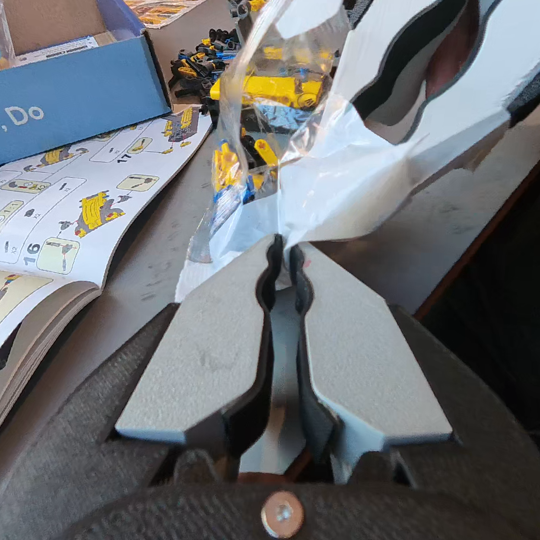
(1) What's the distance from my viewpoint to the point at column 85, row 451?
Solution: 63 millimetres.
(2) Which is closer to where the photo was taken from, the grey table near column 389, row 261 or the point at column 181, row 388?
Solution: The point at column 181, row 388.
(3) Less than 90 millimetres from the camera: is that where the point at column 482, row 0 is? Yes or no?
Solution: No.
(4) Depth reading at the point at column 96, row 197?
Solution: 214 millimetres.
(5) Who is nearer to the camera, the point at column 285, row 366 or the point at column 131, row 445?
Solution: The point at column 131, row 445.
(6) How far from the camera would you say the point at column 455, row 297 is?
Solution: 331 millimetres.
